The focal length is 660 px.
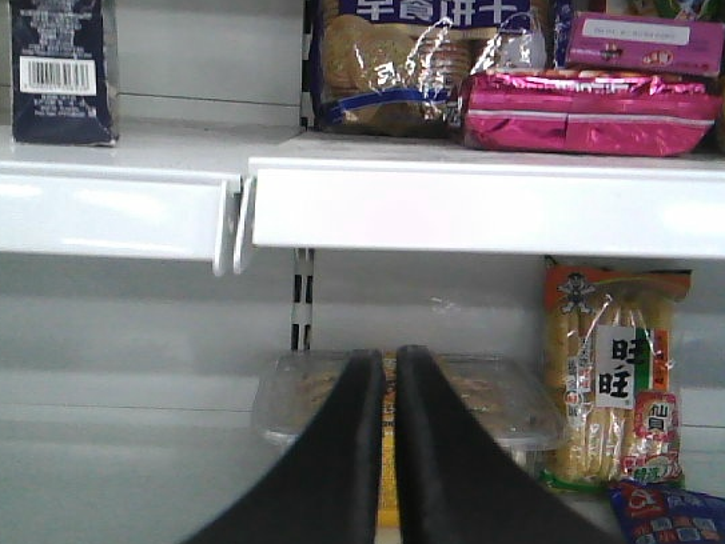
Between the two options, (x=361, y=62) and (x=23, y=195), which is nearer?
(x=23, y=195)

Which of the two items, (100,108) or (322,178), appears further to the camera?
(100,108)

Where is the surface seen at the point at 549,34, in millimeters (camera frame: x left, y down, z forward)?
(-142, -181, 487)

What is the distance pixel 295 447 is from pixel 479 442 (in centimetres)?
2.3

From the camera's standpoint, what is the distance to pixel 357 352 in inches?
25.44

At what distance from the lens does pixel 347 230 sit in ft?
0.767

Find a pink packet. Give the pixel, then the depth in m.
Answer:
(586, 112), 0.322 m

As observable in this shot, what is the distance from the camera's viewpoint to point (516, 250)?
236 mm

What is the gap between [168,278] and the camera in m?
0.629

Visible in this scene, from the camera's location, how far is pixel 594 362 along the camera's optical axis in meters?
0.579

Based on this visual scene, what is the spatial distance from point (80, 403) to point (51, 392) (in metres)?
0.029

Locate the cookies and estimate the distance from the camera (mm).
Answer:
[60,34], 294 mm

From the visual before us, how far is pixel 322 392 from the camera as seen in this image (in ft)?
1.816

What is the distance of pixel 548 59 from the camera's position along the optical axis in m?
0.487

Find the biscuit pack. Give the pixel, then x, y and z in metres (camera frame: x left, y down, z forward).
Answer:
[425,28], at (-0.046, -0.178, 0.469)

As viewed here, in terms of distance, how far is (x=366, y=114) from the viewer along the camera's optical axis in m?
0.479

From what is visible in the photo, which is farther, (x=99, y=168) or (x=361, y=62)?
(x=361, y=62)

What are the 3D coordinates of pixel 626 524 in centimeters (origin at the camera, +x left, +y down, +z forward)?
(-20.1, 19.2, 51.1)

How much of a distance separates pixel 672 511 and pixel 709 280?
9.34 inches

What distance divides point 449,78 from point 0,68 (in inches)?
15.33
